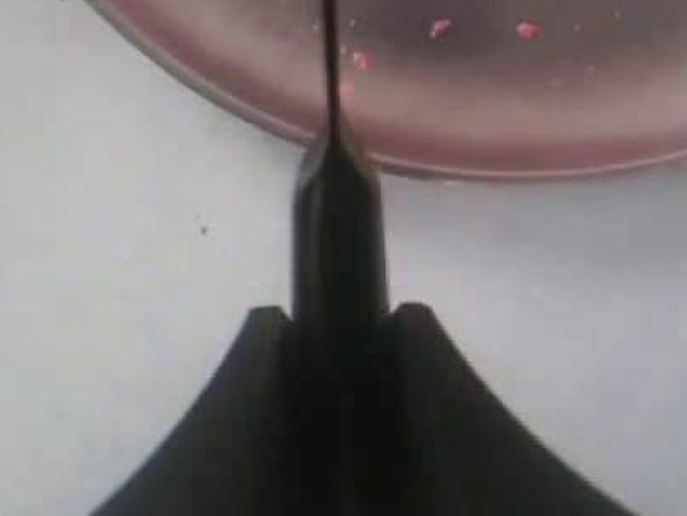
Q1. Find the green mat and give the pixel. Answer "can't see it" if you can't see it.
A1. can't see it

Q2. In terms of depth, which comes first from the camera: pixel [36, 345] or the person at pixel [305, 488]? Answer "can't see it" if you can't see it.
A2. can't see it

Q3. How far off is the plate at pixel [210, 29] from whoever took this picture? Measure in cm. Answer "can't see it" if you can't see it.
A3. 19.1 cm

